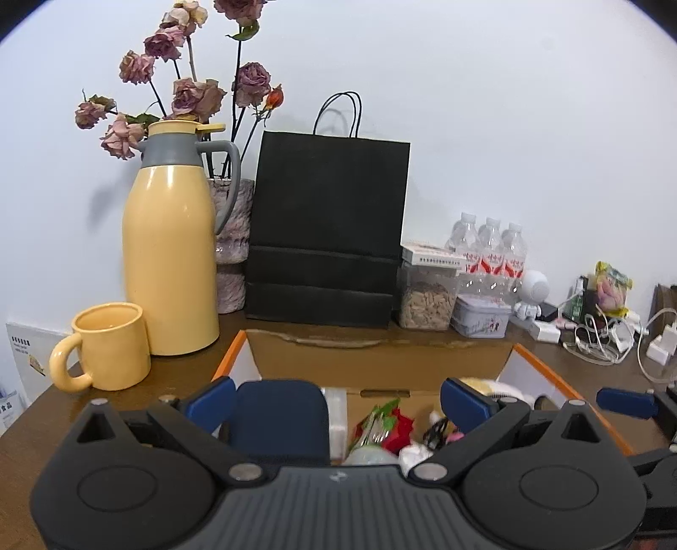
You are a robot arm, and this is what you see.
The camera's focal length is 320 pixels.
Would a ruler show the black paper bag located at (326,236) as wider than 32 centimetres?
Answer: No.
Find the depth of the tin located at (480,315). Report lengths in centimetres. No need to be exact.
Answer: Roughly 54 centimetres from the viewpoint.
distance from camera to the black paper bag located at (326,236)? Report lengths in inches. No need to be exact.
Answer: 20 inches or so.
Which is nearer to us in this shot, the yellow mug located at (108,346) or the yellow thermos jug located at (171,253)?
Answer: That would be the yellow mug.
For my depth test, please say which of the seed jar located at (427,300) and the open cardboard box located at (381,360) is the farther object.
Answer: My answer is the seed jar.
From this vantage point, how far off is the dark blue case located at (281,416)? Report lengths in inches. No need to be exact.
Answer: The dark blue case located at (281,416) sits about 8 inches away.
